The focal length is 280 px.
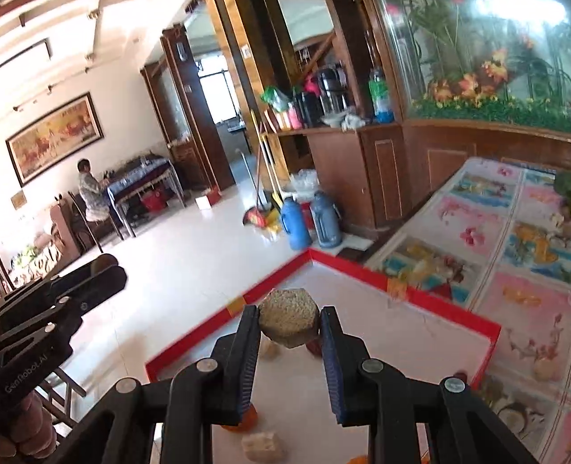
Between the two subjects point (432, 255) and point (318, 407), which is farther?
point (432, 255)

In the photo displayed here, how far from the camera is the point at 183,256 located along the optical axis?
2206 millimetres

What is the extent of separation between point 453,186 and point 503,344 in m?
0.348

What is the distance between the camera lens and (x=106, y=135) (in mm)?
3661

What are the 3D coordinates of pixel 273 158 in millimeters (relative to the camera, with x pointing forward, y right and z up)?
(2057, -93, 568)

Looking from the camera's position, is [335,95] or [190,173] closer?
[335,95]

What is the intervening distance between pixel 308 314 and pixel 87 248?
4.298 meters

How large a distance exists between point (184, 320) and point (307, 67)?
73.69 inches

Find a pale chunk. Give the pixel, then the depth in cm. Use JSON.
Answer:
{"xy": [263, 447], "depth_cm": 14.9}

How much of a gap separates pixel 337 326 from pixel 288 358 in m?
0.167

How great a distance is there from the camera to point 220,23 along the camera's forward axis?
1678 millimetres

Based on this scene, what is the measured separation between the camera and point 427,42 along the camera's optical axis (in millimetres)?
951

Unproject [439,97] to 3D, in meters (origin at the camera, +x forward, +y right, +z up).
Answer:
(1.059, 0.738, 0.656)

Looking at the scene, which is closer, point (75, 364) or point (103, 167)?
point (75, 364)

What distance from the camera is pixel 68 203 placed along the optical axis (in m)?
3.179

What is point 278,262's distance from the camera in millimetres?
1729

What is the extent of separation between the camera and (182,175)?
4062 mm

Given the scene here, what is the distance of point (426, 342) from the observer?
211 mm

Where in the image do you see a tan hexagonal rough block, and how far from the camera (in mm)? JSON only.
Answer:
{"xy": [289, 324], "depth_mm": 108}
